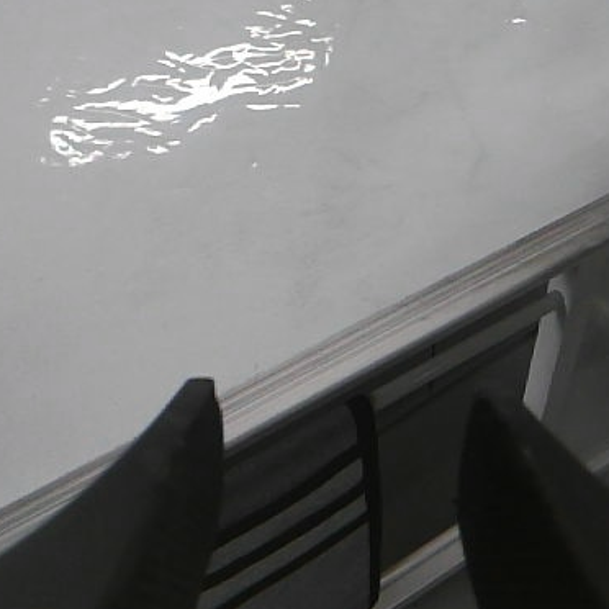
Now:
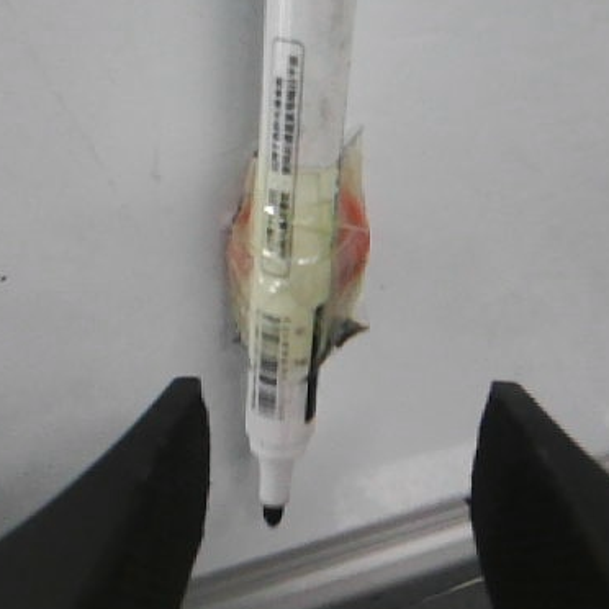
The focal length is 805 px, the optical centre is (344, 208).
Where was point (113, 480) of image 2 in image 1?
on the gripper
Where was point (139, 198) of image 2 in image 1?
out of view
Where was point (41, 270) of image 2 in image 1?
out of view
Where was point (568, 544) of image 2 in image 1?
on the gripper
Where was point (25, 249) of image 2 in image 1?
out of view
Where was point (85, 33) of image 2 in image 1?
out of view
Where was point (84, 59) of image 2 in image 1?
out of view
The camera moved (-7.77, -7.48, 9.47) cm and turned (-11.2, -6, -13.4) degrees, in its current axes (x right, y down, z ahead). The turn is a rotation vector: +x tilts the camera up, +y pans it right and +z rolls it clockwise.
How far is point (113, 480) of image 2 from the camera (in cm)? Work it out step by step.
Same point in image 1: it moves with the camera, so can't triangulate
Depth ~ 8.3 cm
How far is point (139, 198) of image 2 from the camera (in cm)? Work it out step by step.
Same point in image 1: out of view, so can't triangulate
Depth ~ 16.3 cm
